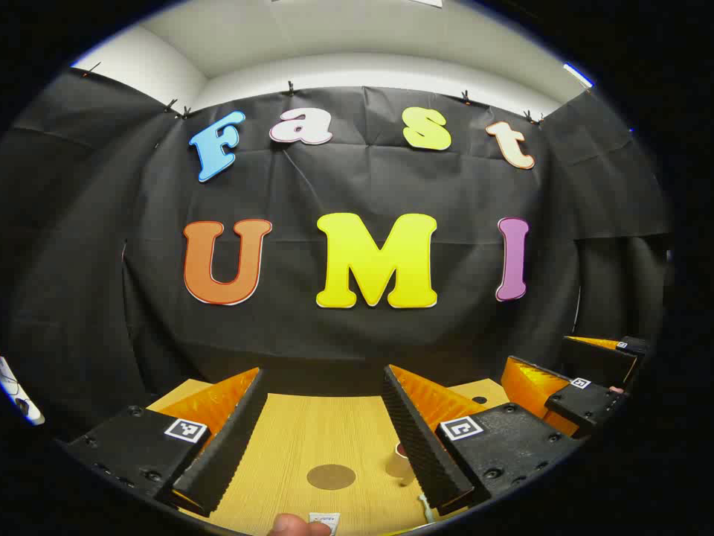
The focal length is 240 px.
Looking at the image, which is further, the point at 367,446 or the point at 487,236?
the point at 487,236

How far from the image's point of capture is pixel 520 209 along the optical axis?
28.26 inches

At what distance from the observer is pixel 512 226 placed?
0.705m

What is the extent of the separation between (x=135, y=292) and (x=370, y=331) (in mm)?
790

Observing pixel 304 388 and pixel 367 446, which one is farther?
pixel 304 388

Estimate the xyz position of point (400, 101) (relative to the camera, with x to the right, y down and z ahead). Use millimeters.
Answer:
(217, -811, 768)

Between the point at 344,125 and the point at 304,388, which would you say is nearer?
the point at 304,388

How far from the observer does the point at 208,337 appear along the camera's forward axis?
587mm

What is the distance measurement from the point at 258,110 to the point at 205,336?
40.26 inches

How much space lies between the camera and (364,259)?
0.673m

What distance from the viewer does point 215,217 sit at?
2.115 ft

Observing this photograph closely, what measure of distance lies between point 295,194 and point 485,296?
0.717m

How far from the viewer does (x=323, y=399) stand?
2.021ft

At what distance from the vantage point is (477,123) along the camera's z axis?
785 mm

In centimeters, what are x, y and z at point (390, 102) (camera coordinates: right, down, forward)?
(17.3, -79.7, 76.6)

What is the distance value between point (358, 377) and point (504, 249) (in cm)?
67.7

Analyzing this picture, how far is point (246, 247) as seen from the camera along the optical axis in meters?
0.642

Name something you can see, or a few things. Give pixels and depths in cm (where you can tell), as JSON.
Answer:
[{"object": "wooden desktop", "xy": [300, 439], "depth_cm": 39.9}, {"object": "round coaster", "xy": [332, 476]}, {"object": "cup", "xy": [400, 461]}]
